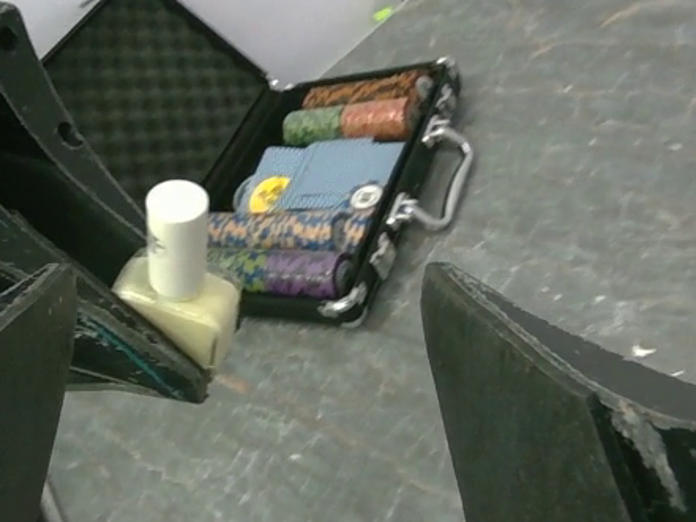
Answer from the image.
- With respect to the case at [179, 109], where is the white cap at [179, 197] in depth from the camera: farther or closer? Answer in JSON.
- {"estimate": "closer"}
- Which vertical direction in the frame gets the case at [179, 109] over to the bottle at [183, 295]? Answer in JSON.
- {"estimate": "down"}
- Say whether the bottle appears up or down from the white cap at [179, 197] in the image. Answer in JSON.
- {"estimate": "down"}
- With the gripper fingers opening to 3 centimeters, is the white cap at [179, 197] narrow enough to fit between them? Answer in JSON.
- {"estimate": true}
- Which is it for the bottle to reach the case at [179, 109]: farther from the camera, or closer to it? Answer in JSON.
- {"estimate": "farther"}
